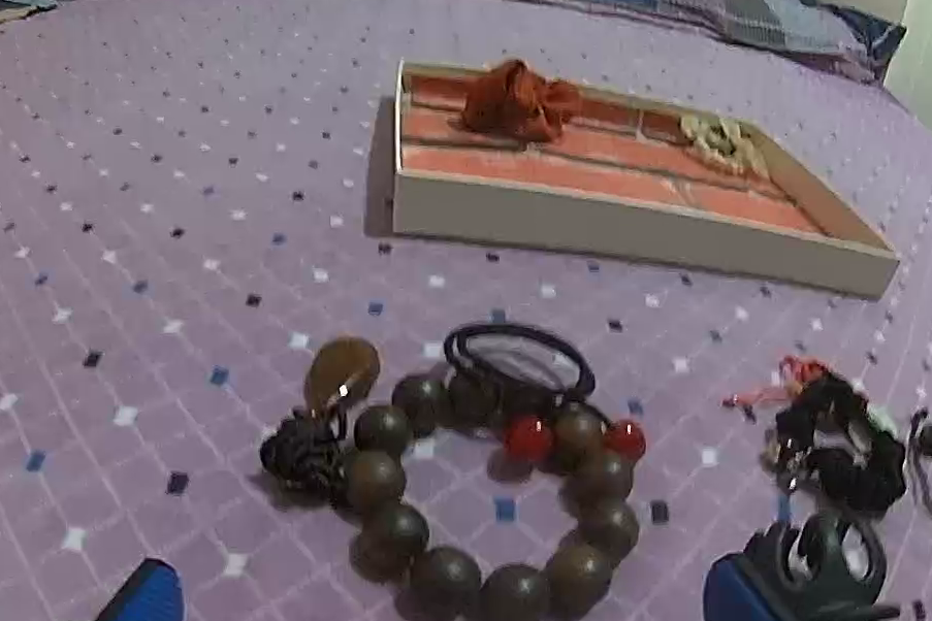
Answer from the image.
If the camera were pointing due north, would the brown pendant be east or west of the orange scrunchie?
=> west
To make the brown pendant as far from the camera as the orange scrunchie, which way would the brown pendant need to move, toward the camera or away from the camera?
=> away from the camera
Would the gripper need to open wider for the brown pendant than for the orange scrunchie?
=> no
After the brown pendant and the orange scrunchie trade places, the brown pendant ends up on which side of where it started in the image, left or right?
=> right
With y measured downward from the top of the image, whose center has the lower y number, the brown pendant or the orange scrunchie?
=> the orange scrunchie
